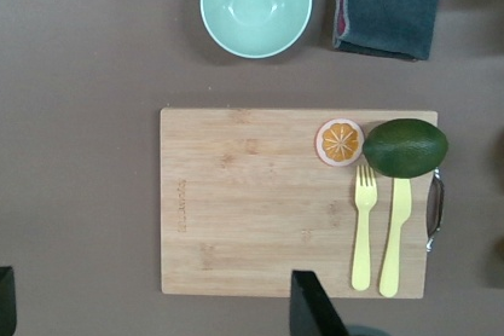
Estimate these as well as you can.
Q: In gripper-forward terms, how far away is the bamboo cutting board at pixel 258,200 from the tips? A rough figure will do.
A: Looks like 40 centimeters.
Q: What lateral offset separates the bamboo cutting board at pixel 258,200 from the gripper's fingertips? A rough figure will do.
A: 10 centimeters right, roughly.
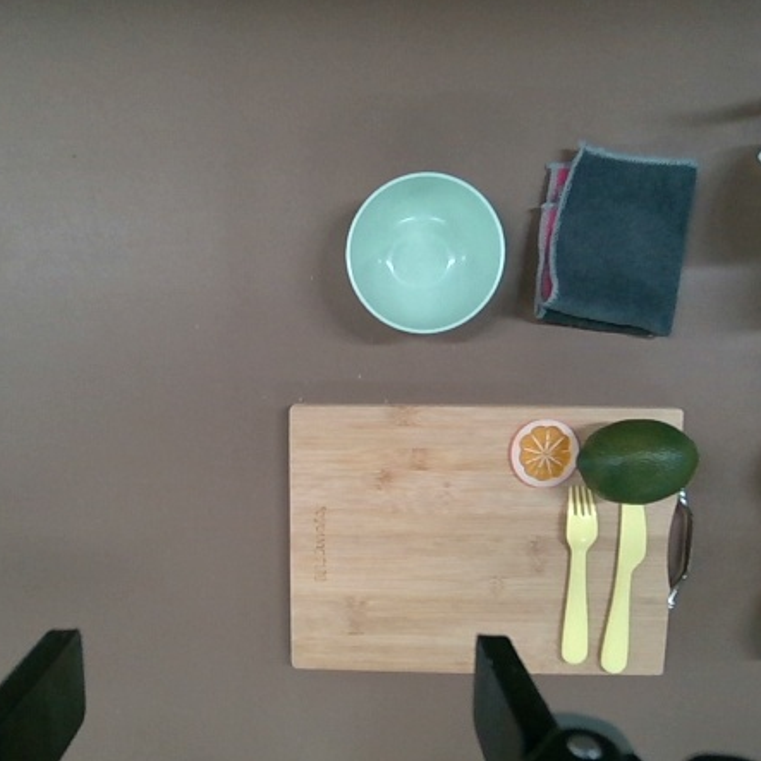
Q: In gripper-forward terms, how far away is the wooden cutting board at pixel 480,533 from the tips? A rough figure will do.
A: Looks like 40 centimeters.
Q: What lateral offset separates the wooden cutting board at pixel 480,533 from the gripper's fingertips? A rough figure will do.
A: 14 centimeters right, roughly.
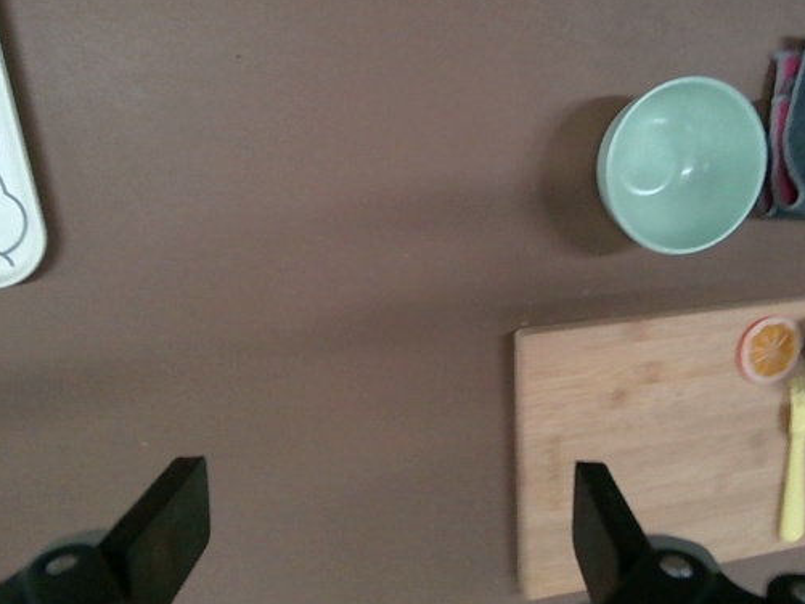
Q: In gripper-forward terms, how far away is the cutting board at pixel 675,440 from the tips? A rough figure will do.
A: Looks like 33 centimeters.
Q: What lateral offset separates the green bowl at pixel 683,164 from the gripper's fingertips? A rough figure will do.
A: 20 centimeters right, roughly.
